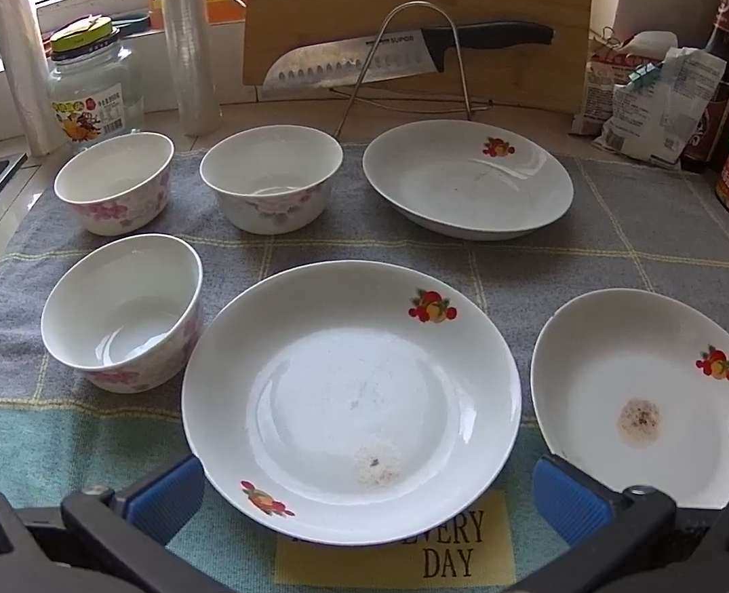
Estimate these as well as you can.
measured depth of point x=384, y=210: 42 cm
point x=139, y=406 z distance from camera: 28 cm
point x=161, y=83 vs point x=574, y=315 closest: point x=574, y=315
